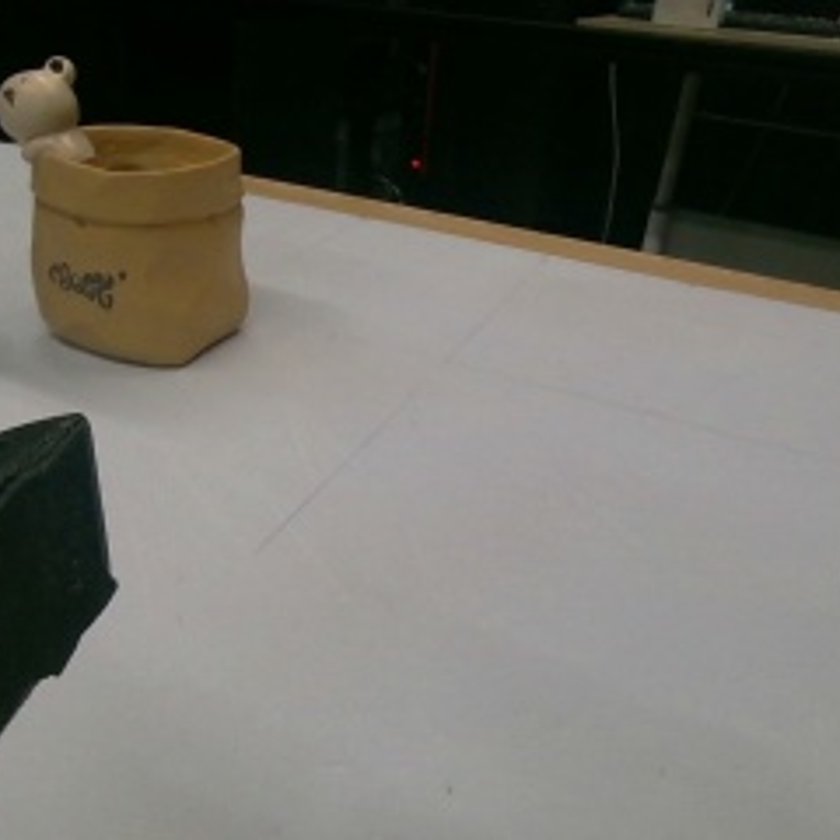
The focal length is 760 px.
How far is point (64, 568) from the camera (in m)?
0.08
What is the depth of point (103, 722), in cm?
16.4
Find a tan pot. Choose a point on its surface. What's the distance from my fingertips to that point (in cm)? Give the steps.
Where the fingertips would meet: at (471, 463), depth ≈ 11.2 cm
Tan pot: at (138, 218), depth ≈ 26.7 cm
Forward = object depth - fingertip depth = 26.7 - 11.2 = 15.5 cm
Right of the fingertips ≈ -10.5 cm
Down from the fingertips ≈ -7.7 cm
Straight-line distance = √(forward² + right² + down²) = √(15.5² + (-10.5)² + (-7.7)²) = 20.2 cm
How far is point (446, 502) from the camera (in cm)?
23.6
